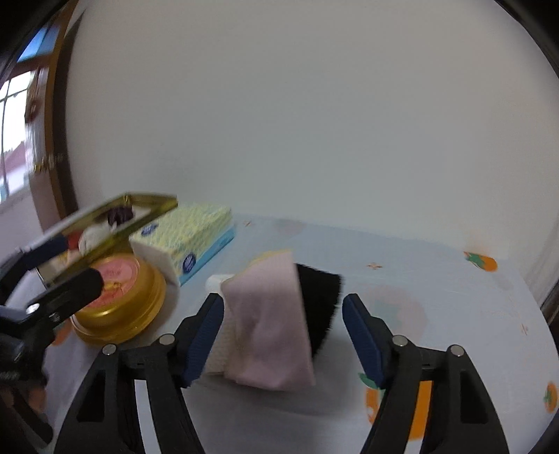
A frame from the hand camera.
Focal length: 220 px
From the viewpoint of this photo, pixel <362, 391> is 5.4 inches away.
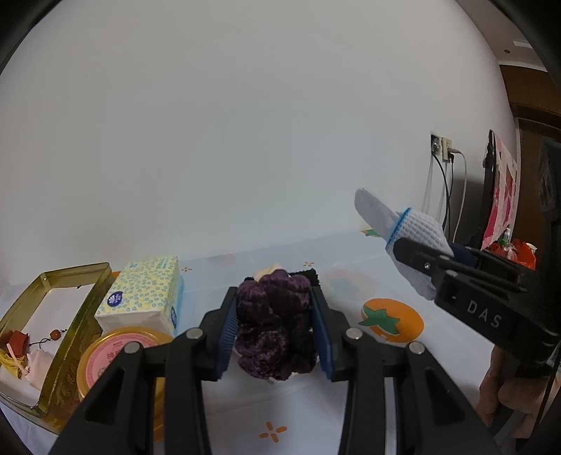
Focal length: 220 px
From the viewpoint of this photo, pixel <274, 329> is 3.9 inches away.
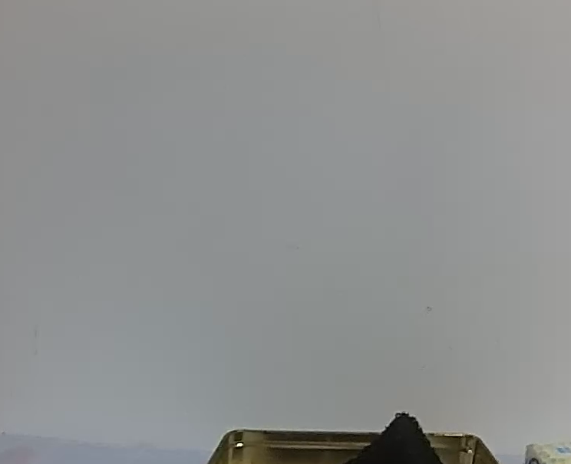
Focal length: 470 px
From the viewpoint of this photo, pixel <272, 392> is 15.3 inches away.
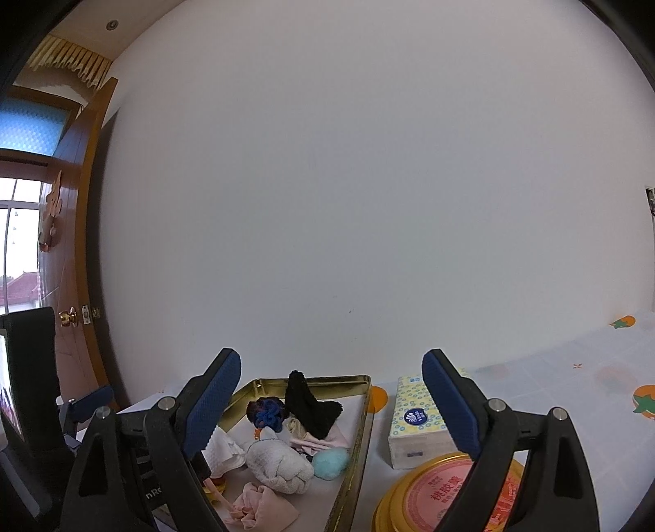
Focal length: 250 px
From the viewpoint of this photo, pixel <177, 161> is 18.8 inches away.
